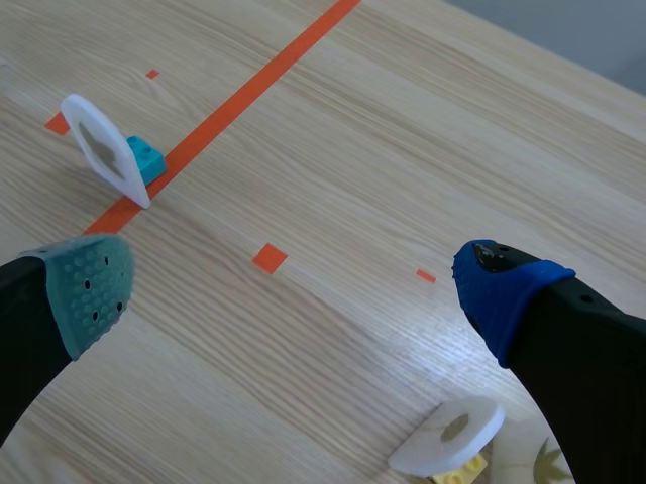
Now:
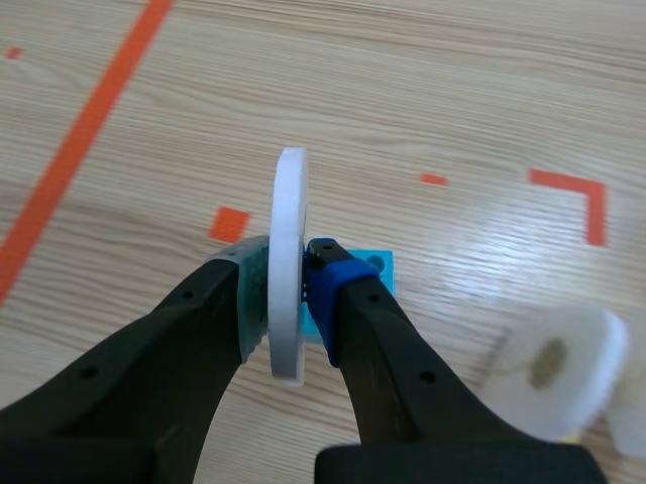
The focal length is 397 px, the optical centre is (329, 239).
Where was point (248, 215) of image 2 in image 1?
[285, 256]
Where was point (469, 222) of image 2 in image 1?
[441, 316]
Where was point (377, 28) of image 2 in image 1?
[422, 149]
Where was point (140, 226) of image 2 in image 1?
[206, 237]
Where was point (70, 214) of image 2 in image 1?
[157, 210]
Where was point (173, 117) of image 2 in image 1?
[253, 164]
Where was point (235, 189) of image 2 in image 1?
[282, 233]
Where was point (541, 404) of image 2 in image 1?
[441, 449]
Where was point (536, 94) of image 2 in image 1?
[520, 238]
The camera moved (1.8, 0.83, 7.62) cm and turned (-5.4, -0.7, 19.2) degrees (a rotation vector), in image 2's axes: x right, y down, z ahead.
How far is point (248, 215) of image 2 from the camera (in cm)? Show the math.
Match in image 1: (285, 256)
Lens distortion: small
Without the rotation = (285, 256) rotated by (5.4, 0.7, -19.2) degrees = (292, 232)
Shift in x = 292 - 248 = 44 px
Pixels from centre = 292 - 329 = -37 px
Depth = (focal length · move right - pixels from centre · move ahead) / shift = (397 · 1.8 - (-37) · 7.62) / 44 = (714.6 - (-281.94)) / 44 = 996.54 / 44 = 22.6 cm
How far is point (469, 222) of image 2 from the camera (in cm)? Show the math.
Match in image 1: (441, 316)
Lens distortion: small
Without the rotation = (441, 316) rotated by (5.4, 0.7, -19.2) degrees = (458, 237)
Shift in y = 237 - 222 = 15 px
Pixels from centre = 237 - 239 = -2 px
Depth = (focal length · move down - pixels from centre · move ahead) / shift = (397 · 0.83 - (-2) · 7.62) / 15 = (329.51 - (-15.24)) / 15 = 344.75 / 15 = 23.0 cm
